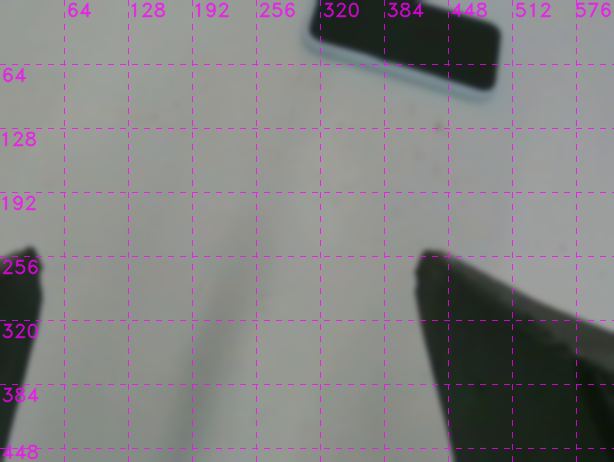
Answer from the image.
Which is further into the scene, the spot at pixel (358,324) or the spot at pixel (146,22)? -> spot at pixel (146,22)
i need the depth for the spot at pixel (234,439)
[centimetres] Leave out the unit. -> 36.1
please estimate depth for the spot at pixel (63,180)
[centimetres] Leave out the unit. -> 40.2
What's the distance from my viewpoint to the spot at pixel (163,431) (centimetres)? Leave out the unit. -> 35.5
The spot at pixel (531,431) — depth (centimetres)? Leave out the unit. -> 10.0
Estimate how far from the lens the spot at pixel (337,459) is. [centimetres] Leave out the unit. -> 36.8
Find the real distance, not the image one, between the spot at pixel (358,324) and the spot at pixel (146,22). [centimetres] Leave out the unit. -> 26.6
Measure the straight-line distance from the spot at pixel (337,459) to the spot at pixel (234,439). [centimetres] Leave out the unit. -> 5.8
